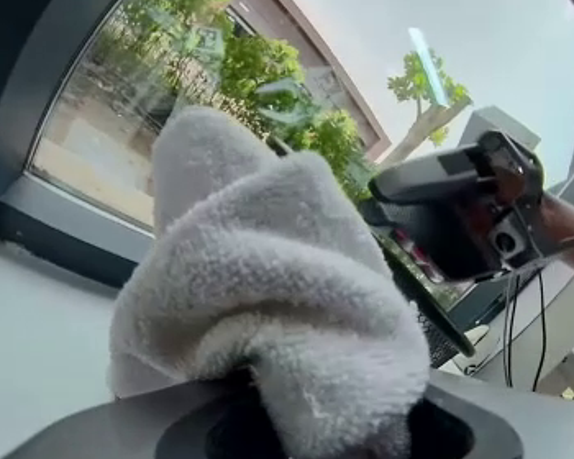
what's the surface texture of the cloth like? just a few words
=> soft, fuzzy pile
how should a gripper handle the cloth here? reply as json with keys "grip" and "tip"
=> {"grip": "pinch a fold near the middle", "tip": "lift slowly so it doesn't snag or drag on things nearby"}
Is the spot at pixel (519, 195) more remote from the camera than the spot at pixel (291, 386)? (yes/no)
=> Yes.
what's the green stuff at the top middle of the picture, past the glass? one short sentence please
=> it's leafy plants growing outside.
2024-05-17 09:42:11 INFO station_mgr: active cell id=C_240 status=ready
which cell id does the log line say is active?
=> C_240
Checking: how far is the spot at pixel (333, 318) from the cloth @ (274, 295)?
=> ~2.0 centimetres.
